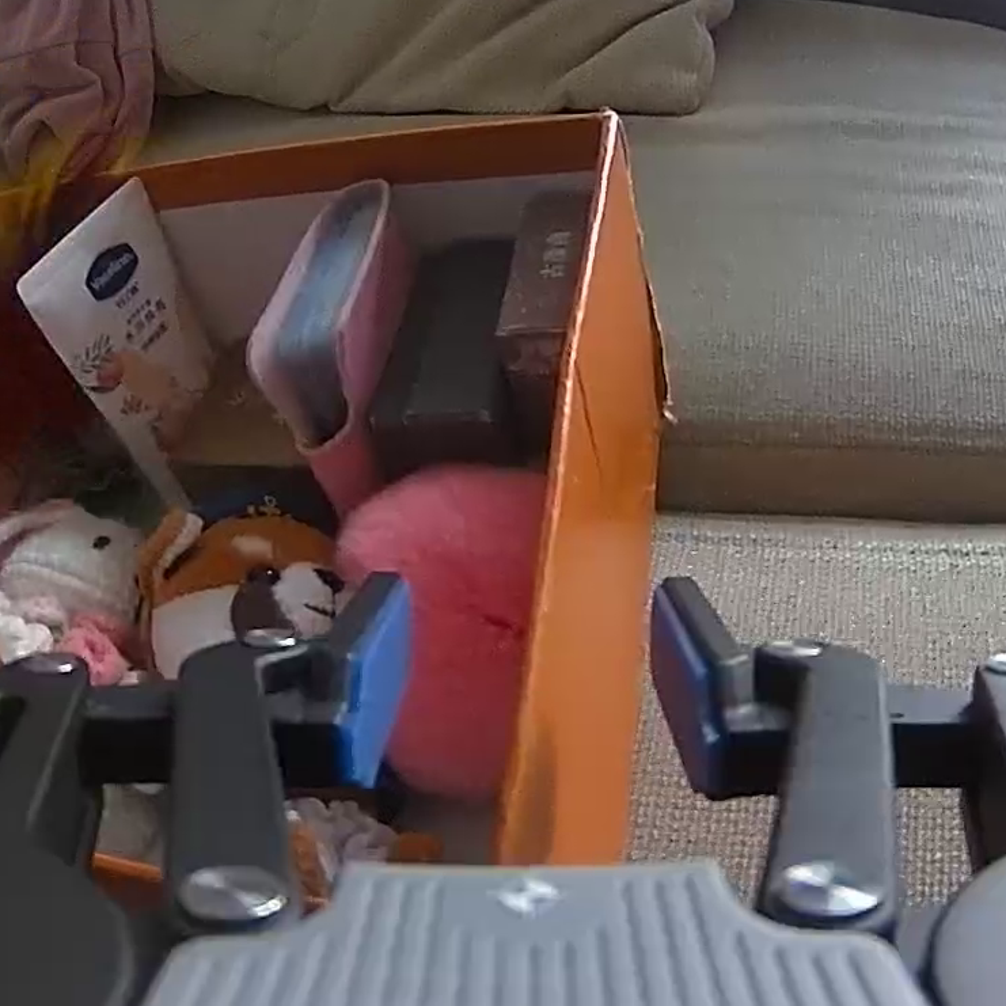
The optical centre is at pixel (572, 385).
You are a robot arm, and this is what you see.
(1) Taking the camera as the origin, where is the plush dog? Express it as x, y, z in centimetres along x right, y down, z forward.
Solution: (-7.3, 5.3, 23.9)
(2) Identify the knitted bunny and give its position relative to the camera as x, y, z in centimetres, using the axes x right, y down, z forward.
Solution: (-14.1, 5.9, 24.1)
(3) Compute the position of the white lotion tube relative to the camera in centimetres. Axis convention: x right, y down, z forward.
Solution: (-13.2, -1.1, 30.2)
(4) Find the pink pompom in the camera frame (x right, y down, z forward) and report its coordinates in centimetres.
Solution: (-1.7, 4.8, 21.8)
